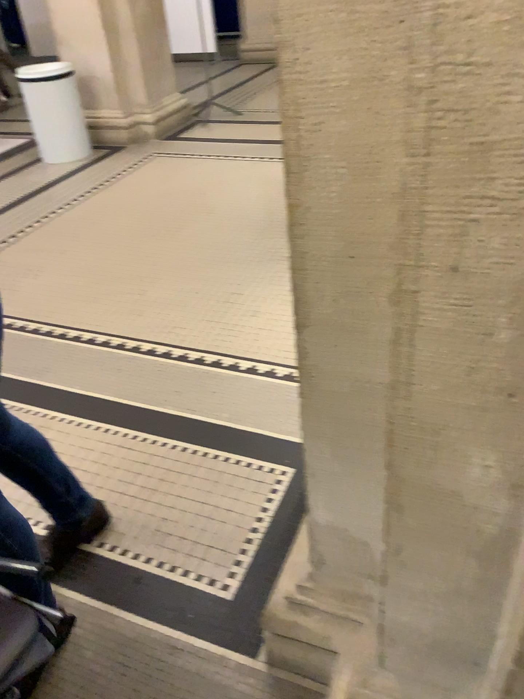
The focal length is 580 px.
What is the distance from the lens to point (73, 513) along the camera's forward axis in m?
1.59

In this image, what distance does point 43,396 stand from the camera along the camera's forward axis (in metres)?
2.29

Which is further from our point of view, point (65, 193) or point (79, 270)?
point (65, 193)

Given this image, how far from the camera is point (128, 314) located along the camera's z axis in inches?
110

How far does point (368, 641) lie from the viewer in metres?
1.14

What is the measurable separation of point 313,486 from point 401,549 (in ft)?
0.85

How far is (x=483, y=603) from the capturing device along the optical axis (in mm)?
850

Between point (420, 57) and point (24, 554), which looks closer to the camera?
point (420, 57)

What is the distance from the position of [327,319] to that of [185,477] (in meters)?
1.17

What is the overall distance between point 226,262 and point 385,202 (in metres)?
2.46

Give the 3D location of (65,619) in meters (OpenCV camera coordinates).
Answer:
(-0.27, 0.37, 0.79)

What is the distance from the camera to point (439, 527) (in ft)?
2.61

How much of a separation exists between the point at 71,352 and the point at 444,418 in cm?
215

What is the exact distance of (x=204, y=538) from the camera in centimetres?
168

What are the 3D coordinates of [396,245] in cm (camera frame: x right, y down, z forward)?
(17, -13, 74)

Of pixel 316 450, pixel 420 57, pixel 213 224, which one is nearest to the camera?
pixel 420 57

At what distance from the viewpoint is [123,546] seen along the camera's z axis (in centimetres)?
168

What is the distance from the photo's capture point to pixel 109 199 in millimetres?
4156

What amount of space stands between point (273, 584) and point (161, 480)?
1.82ft

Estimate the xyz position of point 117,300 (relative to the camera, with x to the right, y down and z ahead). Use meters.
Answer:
(-0.73, -0.24, 2.91)

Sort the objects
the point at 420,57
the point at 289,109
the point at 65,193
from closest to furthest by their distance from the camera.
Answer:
the point at 420,57
the point at 289,109
the point at 65,193

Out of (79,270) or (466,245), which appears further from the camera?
(79,270)

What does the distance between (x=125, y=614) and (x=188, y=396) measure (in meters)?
0.89
